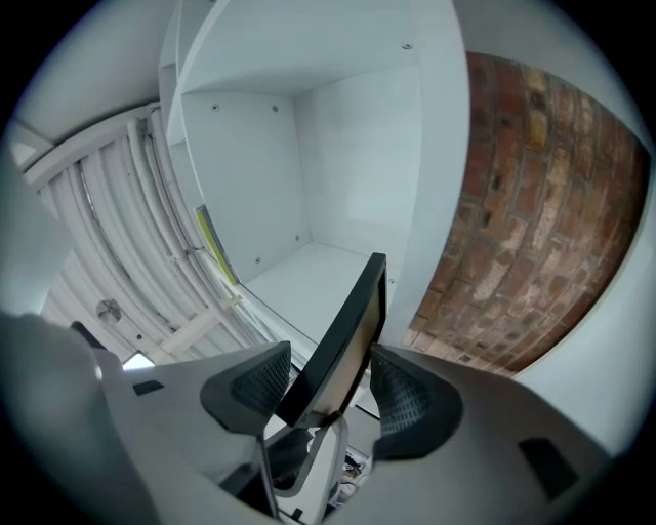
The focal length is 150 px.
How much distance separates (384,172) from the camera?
251 mm

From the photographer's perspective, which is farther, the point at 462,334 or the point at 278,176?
the point at 462,334

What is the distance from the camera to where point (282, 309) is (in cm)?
26.9

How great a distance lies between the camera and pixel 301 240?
1.427 ft

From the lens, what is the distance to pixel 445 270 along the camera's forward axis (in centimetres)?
33.1

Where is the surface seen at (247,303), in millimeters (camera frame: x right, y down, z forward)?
(-178, 83, 314)

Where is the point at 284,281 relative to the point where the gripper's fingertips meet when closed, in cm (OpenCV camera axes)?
(-8.9, -1.8, 22.3)

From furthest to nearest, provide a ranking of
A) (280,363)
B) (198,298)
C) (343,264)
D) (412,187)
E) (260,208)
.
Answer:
1. (198,298)
2. (343,264)
3. (260,208)
4. (412,187)
5. (280,363)

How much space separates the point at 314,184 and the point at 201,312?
1787mm

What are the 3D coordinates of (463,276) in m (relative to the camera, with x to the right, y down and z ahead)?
(0.328, 0.027, 0.305)

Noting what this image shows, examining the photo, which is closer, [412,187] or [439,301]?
[412,187]

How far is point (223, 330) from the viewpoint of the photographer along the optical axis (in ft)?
5.34

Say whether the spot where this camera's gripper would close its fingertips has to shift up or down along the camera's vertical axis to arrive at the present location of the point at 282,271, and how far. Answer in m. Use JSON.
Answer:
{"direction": "up", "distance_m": 0.039}

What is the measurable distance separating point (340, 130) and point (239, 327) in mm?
1761

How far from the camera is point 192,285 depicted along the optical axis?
4.007ft

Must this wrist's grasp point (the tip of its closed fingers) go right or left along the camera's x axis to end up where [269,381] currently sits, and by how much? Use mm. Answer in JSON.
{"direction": "left", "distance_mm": 29}

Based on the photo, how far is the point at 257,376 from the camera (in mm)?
69

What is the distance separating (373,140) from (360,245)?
0.23 m

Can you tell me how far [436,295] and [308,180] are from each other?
46.1 centimetres

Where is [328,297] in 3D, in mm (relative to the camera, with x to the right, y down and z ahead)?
(0, 60, 283)

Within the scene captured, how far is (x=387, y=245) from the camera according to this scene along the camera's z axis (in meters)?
0.33

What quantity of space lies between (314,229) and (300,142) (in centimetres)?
23.0

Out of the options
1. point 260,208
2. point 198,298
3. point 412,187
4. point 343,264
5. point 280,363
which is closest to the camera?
point 280,363

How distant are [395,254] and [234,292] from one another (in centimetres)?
39.6

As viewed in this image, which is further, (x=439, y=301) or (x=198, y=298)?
(x=198, y=298)

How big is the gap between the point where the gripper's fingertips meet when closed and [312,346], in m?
0.12

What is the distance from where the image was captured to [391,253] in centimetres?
32.9
